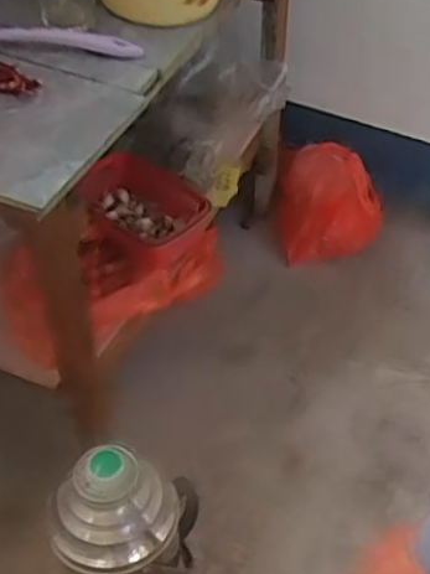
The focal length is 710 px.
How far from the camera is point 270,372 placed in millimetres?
1283

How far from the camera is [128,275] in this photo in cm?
106.6

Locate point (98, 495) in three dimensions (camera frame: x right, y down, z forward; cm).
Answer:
(-12.2, 22.0, 75.2)

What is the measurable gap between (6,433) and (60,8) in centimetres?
63.3

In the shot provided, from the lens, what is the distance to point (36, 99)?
82.0cm

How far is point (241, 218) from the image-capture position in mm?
1549

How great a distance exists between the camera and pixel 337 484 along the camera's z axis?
1149 millimetres

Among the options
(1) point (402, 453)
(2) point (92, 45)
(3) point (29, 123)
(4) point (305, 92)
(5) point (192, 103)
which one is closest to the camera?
(3) point (29, 123)

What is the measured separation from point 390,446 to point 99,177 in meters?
0.667

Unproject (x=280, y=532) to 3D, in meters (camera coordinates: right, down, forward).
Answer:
(0.103, 0.387, 1.095)

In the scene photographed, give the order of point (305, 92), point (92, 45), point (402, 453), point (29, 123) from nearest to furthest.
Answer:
point (29, 123)
point (92, 45)
point (402, 453)
point (305, 92)

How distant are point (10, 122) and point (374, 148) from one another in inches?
39.08

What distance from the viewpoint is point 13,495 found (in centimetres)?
112.3

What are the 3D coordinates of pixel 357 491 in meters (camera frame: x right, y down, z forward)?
(0.235, 0.339, 1.145)

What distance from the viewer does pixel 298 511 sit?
1.116m

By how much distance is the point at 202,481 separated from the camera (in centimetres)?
111.4

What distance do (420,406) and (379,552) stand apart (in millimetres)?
761

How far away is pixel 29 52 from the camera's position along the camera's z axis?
88.3cm

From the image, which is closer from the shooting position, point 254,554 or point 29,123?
point 29,123

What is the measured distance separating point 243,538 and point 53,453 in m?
0.321

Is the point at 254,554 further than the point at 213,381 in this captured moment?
No

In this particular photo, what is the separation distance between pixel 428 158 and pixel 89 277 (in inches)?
34.43

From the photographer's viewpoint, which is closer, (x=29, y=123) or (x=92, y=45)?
(x=29, y=123)
